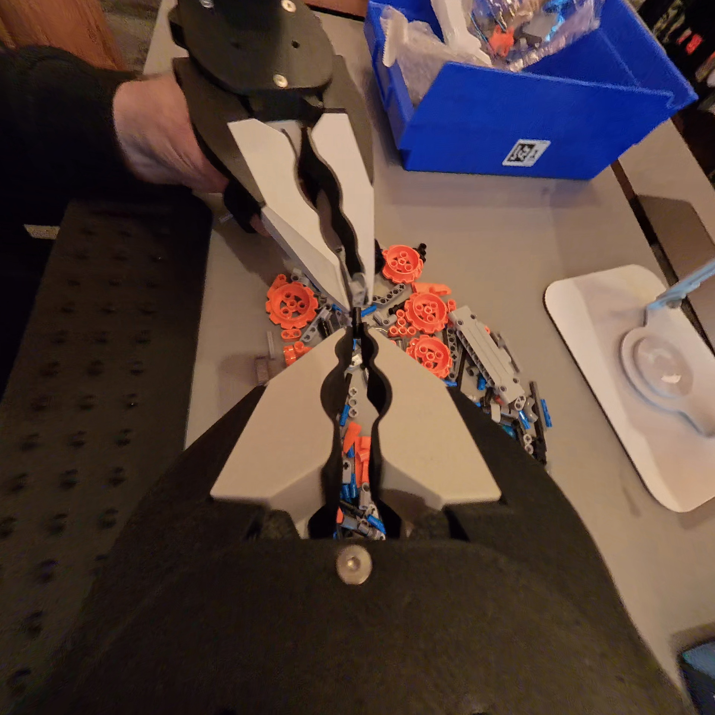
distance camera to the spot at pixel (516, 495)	64 millimeters
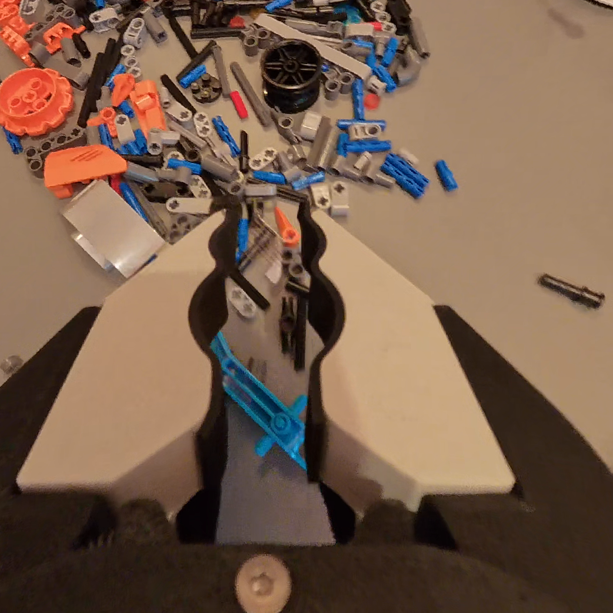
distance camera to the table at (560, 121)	237 millimeters
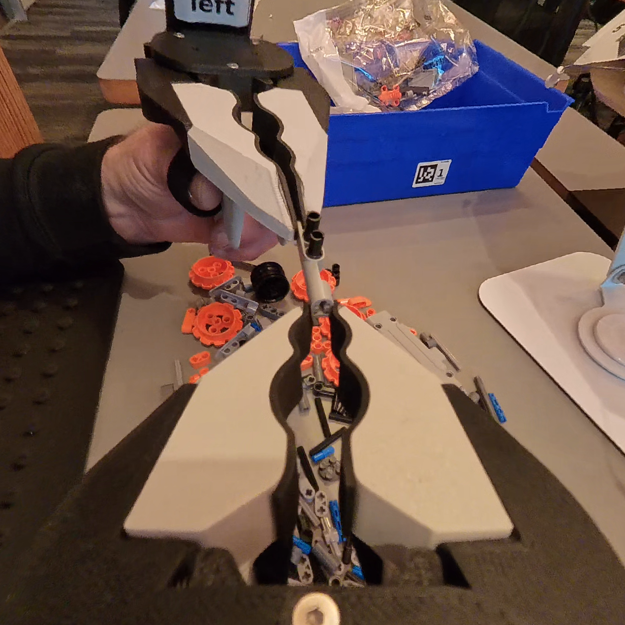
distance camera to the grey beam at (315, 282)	132 millimeters
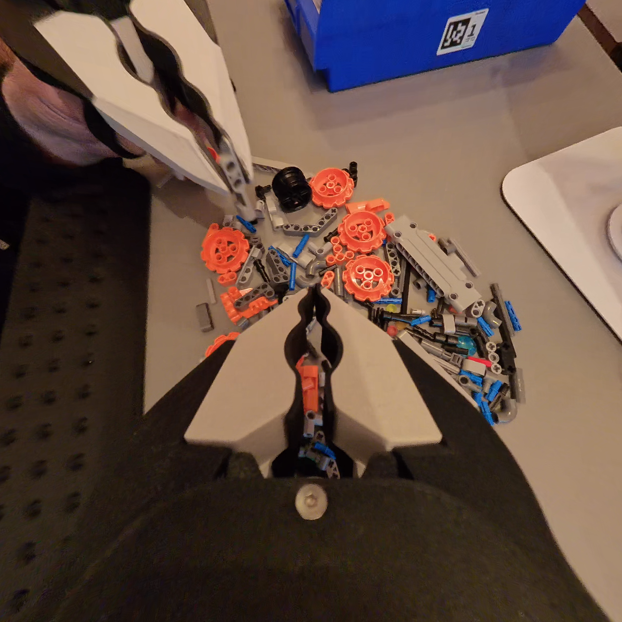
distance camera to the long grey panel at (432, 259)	210 millimeters
